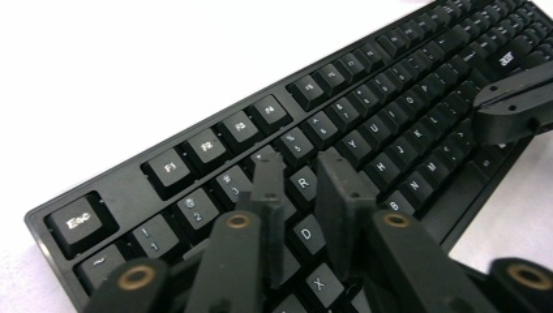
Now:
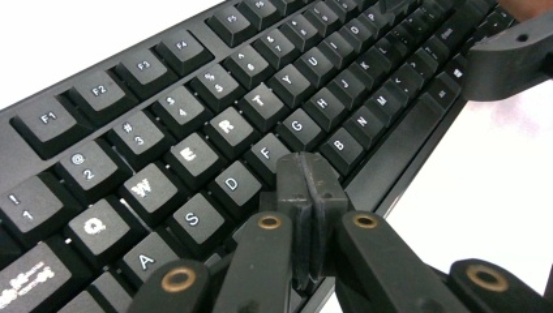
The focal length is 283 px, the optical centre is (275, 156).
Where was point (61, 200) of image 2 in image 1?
[178, 236]
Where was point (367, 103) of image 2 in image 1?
[418, 169]
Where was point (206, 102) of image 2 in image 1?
[287, 160]
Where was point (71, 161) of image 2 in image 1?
[184, 204]
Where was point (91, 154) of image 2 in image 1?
[200, 200]
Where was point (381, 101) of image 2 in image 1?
[431, 167]
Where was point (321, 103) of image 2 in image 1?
[380, 167]
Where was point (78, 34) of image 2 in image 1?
[180, 88]
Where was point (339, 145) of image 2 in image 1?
[394, 206]
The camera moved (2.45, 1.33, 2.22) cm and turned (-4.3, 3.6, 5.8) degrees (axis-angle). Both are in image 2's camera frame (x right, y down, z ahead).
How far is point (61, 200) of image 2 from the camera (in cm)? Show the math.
Same point in image 1: (178, 236)
Lens distortion: small
Without the rotation = (178, 236) rotated by (4.3, -3.6, -5.8) degrees = (167, 225)
Parallax in x = 167 - 61 = 106 px
Pixels from centre = 167 - 275 = -108 px
Depth = (focal length · move right - pixels from centre · move ahead) / parallax = (283 · 2.45 - (-108) · 2.22) / 106 = (693.35 - (-239.76)) / 106 = 933.11 / 106 = 8.8 cm
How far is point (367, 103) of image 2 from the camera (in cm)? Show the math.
Same point in image 1: (418, 169)
Lens distortion: small
Without the rotation = (418, 169) rotated by (4.3, -3.6, -5.8) degrees = (396, 134)
Parallax in y = 134 - 103 = 31 px
Pixels from centre = 134 - 156 = -22 px
Depth = (focal length · move down - pixels from centre · move ahead) / parallax = (283 · 1.33 - (-22) · 2.22) / 31 = (376.39 - (-48.84)) / 31 = 425.23 / 31 = 13.7 cm
